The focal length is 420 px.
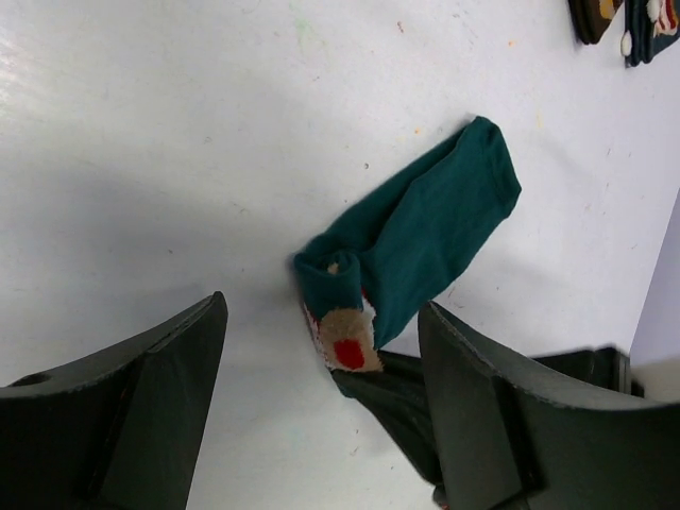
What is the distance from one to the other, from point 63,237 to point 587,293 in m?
0.494

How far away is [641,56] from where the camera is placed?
0.394 m

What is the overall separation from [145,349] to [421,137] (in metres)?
0.202

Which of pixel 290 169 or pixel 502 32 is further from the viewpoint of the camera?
pixel 502 32

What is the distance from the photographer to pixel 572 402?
62 mm

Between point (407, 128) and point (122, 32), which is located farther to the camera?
point (407, 128)

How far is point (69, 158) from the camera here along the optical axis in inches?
5.60

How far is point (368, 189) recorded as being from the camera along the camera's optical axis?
0.755ft

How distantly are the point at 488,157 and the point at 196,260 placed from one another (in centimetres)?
19.9

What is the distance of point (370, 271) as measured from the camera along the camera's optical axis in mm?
227

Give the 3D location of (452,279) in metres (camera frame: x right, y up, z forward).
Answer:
(0.078, -0.015, 0.286)

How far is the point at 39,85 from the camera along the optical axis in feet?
0.438

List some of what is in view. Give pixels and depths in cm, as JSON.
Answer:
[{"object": "dark teal sock", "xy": [430, 227], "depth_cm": 25.5}]

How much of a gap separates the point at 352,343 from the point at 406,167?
4.32 inches

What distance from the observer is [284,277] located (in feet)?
0.681

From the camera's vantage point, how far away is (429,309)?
134 millimetres

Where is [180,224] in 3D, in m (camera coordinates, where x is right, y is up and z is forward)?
(-0.065, 0.014, 0.171)

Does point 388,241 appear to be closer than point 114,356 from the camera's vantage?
No
